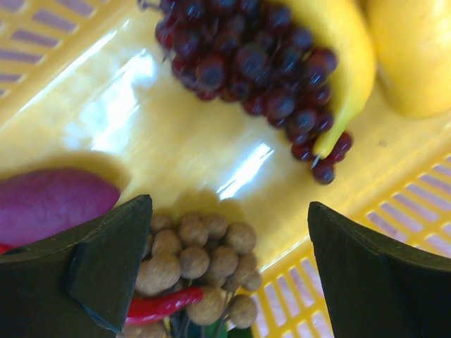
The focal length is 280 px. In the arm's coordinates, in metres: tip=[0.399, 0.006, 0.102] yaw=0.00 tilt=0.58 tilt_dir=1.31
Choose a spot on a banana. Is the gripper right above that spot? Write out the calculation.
Banana: pixel (335, 21)
Spot straight below the gripper: (213, 163)
Error right in the image ~ 0.071 m
Error up in the image ~ 0.101 m
Image right, in the arm's axes = (cos(yaw), sin(yaw)) = (cos(0.00), sin(0.00)) = (1.000, 0.000)
Image up, in the arm's axes = (-sin(yaw), cos(yaw)) = (0.000, 1.000)
Move = error right * image right + error up * image up = 0.071 * (1.000, 0.000) + 0.101 * (0.000, 1.000) = (0.071, 0.101) m
Goal = tip + move = (0.399, 0.006) + (0.071, 0.101) = (0.470, 0.107) m
Distance to move = sqrt(0.071**2 + 0.101**2) = 0.123 m
Lined up (within 0.02 m)? 0.123 >= 0.02, so no
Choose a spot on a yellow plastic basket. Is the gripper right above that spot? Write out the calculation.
Yellow plastic basket: pixel (91, 100)
Spot straight below the gripper: (213, 163)
Error right in the image ~ -0.087 m
Error up in the image ~ 0.050 m
Image right, in the arm's axes = (cos(yaw), sin(yaw)) = (cos(0.00), sin(0.00)) = (1.000, 0.000)
Image up, in the arm's axes = (-sin(yaw), cos(yaw)) = (0.000, 1.000)
Move = error right * image right + error up * image up = -0.087 * (1.000, 0.000) + 0.050 * (0.000, 1.000) = (-0.087, 0.050) m
Goal = tip + move = (0.399, 0.006) + (-0.087, 0.050) = (0.312, 0.056) m
Distance to move = sqrt((-0.087)**2 + 0.050**2) = 0.100 m
Lined up (within 0.02 m)? 0.100 >= 0.02, so no
